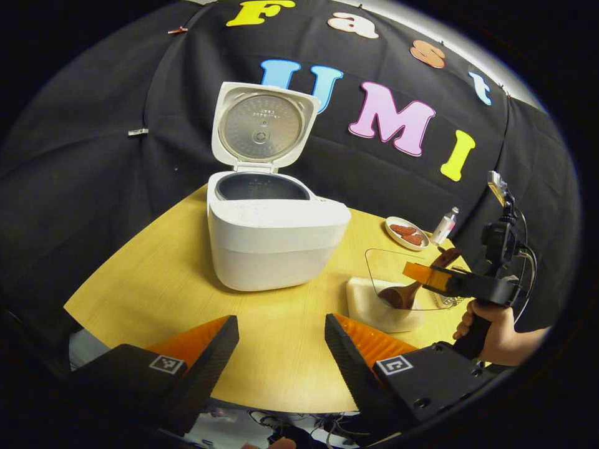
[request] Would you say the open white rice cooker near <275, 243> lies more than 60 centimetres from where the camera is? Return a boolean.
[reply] False
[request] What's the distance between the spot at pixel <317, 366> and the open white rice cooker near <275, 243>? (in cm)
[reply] 24.1
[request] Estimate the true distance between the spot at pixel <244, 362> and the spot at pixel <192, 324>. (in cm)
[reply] 11.1
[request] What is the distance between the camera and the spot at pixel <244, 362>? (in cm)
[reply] 22.4
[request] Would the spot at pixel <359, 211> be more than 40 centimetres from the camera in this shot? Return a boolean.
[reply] True
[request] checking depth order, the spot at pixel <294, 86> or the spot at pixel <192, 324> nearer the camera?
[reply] spot at pixel <192, 324>
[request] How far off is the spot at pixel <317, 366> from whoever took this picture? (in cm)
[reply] 24.1
